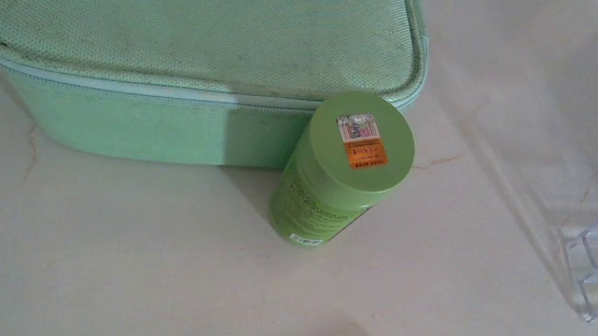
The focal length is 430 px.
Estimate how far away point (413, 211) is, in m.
0.302
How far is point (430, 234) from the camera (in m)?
0.301
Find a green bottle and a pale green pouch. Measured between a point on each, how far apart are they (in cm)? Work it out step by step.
Green bottle: pixel (342, 166), depth ~ 17.6 cm
Pale green pouch: pixel (196, 53), depth ~ 19.1 cm
Difference in the image plane ~ 8.4 cm
Depth difference = 19.1 - 17.6 = 1.5 cm
Total distance = sqrt(difference in the image plane**2 + depth difference**2) = sqrt(8.4**2 + 1.5**2) = 8.5 cm
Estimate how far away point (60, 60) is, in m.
0.174
